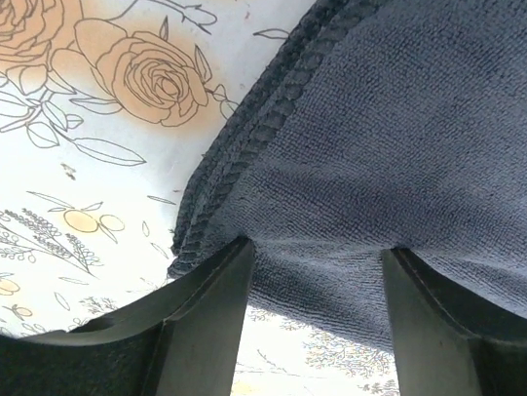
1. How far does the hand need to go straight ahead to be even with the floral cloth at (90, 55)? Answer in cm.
1.3 cm
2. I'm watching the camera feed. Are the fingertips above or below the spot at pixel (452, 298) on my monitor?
above
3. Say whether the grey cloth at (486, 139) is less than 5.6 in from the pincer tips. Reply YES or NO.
YES
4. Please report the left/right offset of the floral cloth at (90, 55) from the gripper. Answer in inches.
2.2 in left
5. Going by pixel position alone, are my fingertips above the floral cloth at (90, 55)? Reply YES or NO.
NO
